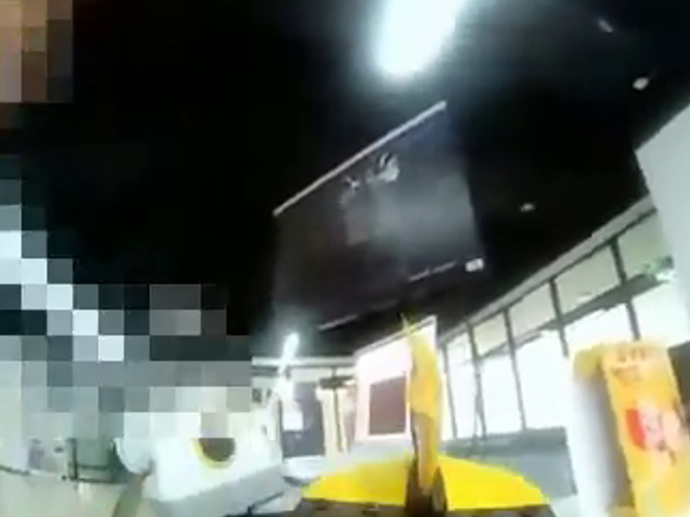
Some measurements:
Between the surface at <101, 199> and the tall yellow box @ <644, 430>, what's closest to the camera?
tall yellow box @ <644, 430>
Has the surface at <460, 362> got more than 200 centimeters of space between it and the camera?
yep
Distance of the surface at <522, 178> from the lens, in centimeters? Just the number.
300.2
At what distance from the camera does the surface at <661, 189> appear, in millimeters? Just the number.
2333
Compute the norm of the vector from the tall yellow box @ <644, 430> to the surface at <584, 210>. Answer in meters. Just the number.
3.374
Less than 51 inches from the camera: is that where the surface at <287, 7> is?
nope
